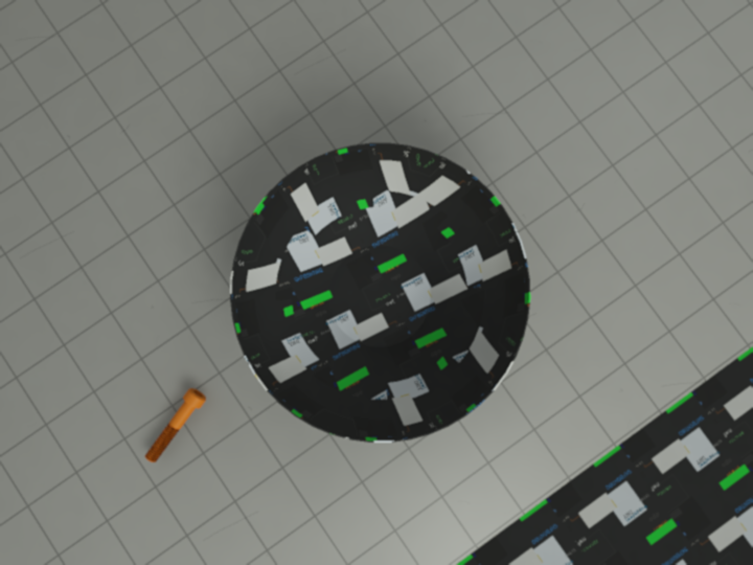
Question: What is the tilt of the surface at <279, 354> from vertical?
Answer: ~34 degrees

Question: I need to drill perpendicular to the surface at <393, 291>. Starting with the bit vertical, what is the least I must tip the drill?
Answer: ~0 degrees

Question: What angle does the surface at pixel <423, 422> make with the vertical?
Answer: ~20 degrees

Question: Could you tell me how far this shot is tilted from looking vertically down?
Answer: ~5 degrees

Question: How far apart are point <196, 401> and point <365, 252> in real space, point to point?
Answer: ~8.1 inches

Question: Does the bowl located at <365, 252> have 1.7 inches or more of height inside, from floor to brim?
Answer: yep

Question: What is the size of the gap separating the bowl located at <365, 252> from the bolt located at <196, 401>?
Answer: ~3.7 inches

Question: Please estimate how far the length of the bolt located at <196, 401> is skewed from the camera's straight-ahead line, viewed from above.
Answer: ~36 degrees

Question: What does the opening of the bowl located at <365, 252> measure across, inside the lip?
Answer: ~8.9 inches

